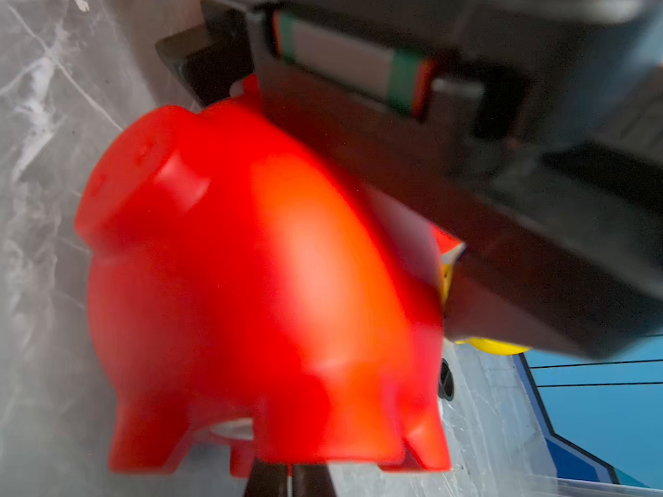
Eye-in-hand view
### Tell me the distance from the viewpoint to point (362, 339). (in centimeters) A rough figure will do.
6 centimeters

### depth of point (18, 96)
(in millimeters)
100 millimeters

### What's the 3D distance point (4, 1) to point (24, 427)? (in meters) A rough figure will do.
0.14 meters

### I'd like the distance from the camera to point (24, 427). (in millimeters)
84 millimeters

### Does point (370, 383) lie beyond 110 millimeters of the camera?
nope

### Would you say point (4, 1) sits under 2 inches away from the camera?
nope

